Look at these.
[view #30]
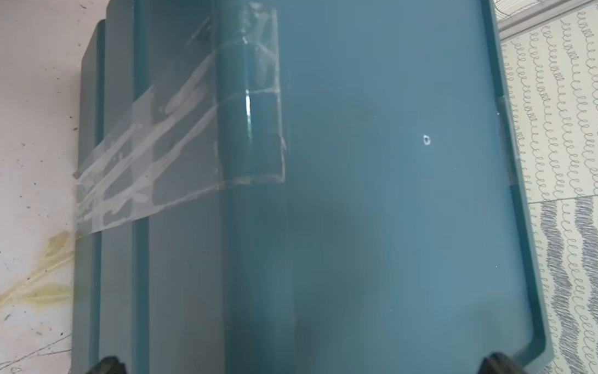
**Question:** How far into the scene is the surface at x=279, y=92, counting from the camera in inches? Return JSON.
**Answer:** {"result_in": 4.0}

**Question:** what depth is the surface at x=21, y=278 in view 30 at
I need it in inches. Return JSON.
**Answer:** {"result_in": 9.5}

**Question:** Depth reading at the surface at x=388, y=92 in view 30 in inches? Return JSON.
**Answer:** {"result_in": 5.5}

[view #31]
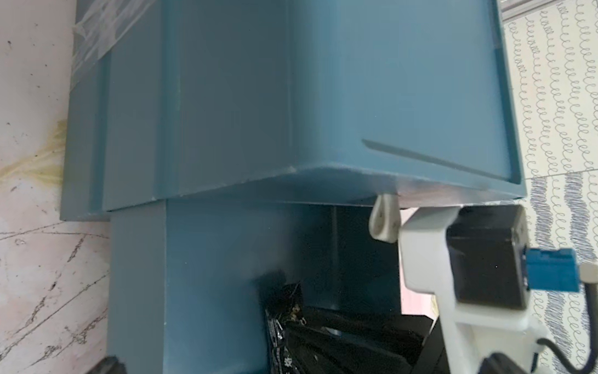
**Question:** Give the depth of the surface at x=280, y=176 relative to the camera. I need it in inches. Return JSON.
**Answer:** {"result_in": 4.2}

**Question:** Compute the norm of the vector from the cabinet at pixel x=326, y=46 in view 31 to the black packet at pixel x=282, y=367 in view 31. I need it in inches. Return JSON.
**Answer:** {"result_in": 9.4}

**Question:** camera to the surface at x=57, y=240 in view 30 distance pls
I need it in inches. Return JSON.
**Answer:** {"result_in": 10.1}

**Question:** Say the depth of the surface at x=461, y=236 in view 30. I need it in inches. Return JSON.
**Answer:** {"result_in": 6.3}

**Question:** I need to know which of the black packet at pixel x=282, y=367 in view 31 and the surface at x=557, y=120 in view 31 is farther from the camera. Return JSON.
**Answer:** {"result": "surface at x=557, y=120 in view 31"}

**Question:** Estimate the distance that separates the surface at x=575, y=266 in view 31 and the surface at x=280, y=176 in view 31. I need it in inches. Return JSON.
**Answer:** {"result_in": 5.3}

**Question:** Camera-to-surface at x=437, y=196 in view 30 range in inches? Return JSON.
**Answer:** {"result_in": 6.0}

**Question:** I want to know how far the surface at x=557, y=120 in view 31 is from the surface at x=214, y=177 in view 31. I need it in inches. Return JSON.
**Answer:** {"result_in": 31.2}

